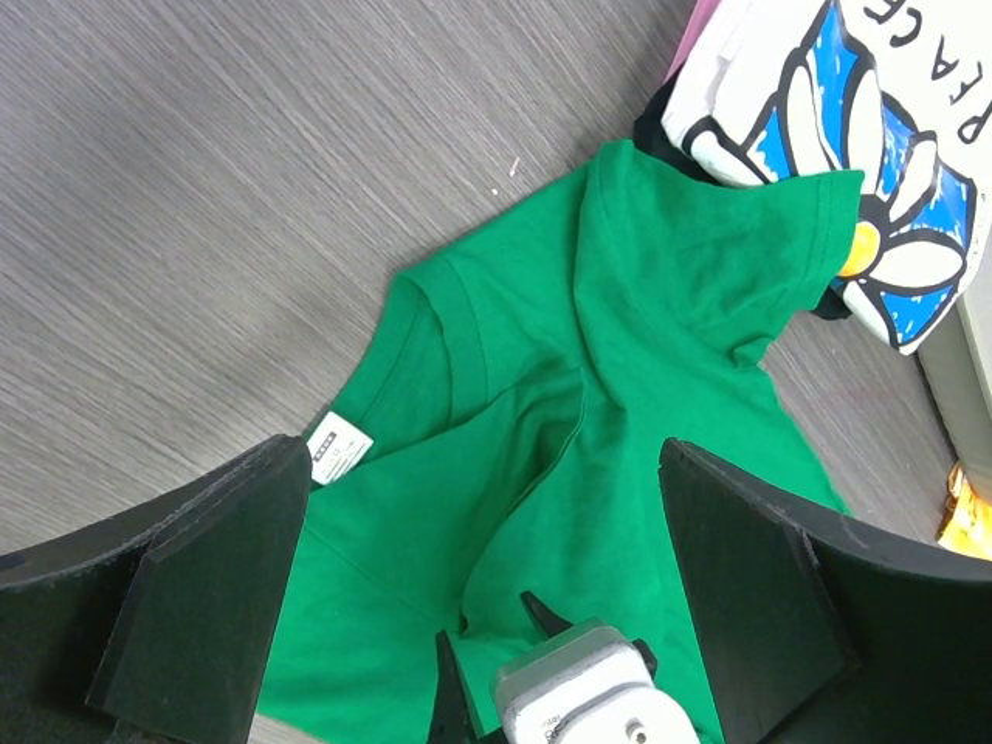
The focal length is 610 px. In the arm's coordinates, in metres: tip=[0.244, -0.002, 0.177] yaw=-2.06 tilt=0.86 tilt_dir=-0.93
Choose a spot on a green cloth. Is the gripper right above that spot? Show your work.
Green cloth: at (597, 326)
Spot straight below the gripper: (335, 375)
Gap right in the picture ≈ 0.142 m
Gap up in the picture ≈ 0.022 m
Picture right, in the arm's axes = (cos(yaw), sin(yaw)) = (cos(-2.06), sin(-2.06)) = (-0.470, -0.883)
Picture up, in the arm's axes = (-sin(yaw), cos(yaw)) = (0.883, -0.470)
Move = gap right · picture right + gap up · picture up = 0.142 · (-0.470, -0.883) + 0.022 · (0.883, -0.470) = (-0.047, -0.136) m
New position = tip + move = (0.244, -0.002) + (-0.047, -0.136) = (0.197, -0.138) m
Length of the move = √((-0.047)² + (-0.136)²) = 0.144 m
Lined up (within 0.02 m)? 0.144 ≥ 0.02, so no
